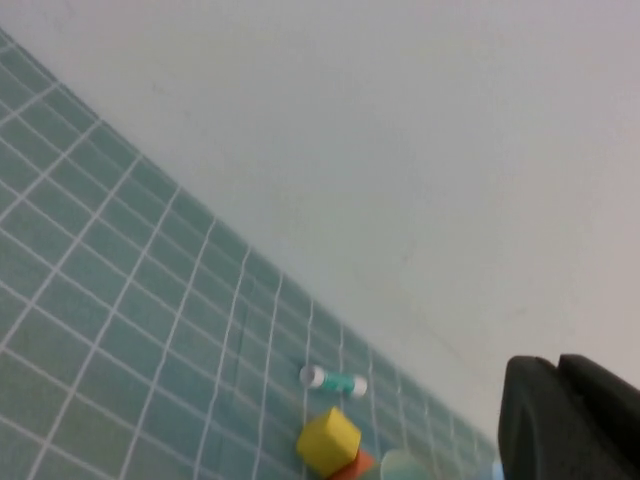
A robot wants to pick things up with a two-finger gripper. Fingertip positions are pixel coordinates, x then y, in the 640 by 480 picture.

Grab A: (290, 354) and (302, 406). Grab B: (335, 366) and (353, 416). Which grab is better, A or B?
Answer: B

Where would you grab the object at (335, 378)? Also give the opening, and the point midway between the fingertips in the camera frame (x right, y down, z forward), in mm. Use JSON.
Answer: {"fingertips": [[329, 366], [339, 411]], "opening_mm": 51, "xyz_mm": [12, 135, 576]}

